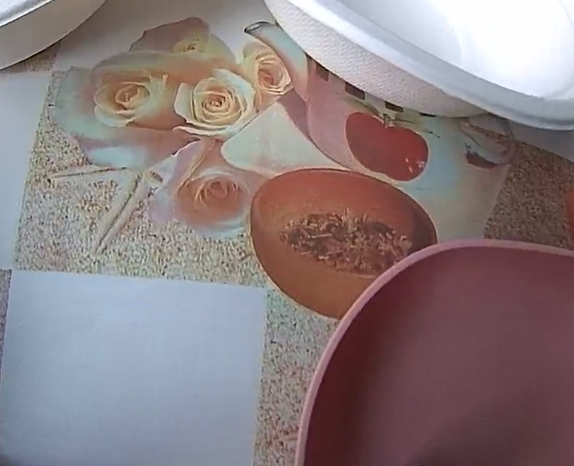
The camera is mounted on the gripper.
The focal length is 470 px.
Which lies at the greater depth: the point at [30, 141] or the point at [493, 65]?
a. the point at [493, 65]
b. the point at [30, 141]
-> a
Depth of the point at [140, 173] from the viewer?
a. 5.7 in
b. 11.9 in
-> a
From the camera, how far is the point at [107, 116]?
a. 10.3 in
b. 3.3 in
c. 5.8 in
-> c
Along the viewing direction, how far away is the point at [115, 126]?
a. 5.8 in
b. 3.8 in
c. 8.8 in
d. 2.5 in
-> a
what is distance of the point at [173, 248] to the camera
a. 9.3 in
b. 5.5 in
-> b
